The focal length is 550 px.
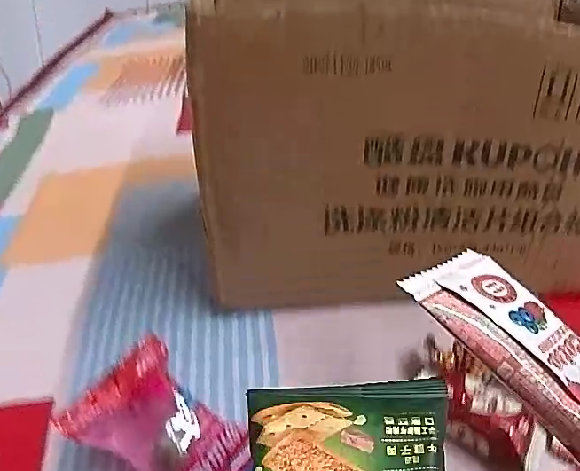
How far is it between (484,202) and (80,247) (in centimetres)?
24.1

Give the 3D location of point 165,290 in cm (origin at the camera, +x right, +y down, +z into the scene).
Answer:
(-6.8, 2.8, 29.1)

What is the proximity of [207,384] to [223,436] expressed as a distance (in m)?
0.05

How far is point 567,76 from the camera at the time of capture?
20.1 cm

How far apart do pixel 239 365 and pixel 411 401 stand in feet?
0.44

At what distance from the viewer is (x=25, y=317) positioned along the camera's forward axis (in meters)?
0.28

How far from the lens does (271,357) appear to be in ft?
0.81

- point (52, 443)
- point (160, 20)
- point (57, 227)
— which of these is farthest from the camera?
point (160, 20)

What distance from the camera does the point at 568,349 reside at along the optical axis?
0.14m

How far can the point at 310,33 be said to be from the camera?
0.19 metres

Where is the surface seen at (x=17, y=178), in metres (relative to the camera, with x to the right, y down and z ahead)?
(-0.232, -0.062, 0.429)

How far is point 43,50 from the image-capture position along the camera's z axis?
1876 mm

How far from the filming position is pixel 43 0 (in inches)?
70.02

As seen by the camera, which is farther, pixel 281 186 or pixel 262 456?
pixel 281 186

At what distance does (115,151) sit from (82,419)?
1.005 ft

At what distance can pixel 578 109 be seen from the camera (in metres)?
0.21

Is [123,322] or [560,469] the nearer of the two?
[560,469]
